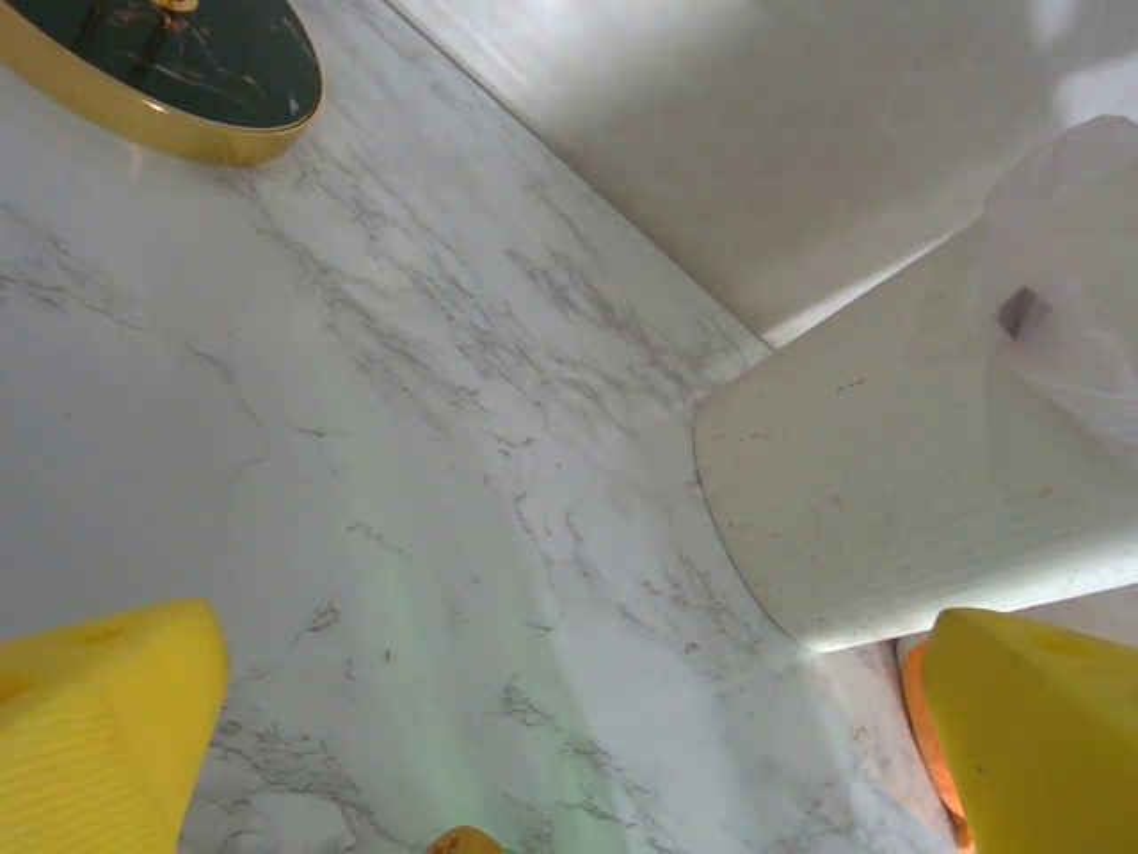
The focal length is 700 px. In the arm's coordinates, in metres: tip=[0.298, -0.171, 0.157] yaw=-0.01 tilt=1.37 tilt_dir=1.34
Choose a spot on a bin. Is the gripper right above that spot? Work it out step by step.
Bin: pixel (889, 481)
Where the gripper would land: (134, 817)
Gap right in the image ≈ 0.292 m
Gap up in the image ≈ 0.212 m
Image right, in the arm's axes = (cos(yaw), sin(yaw)) = (cos(-0.01), sin(-0.01)) = (1.000, -0.010)
Image up, in the arm's axes = (-sin(yaw), cos(yaw)) = (0.010, 1.000)
Move = gap right · image right + gap up · image up = 0.292 · (1.000, -0.010) + 0.212 · (0.010, 1.000) = (0.294, 0.209) m
Goal = tip + move = (0.298, -0.171) + (0.294, 0.209) = (0.592, 0.038) m
Length of the move = √(0.294² + 0.209²) = 0.361 m
Lined up (within 0.02 m)? 0.361 ≥ 0.02, so no
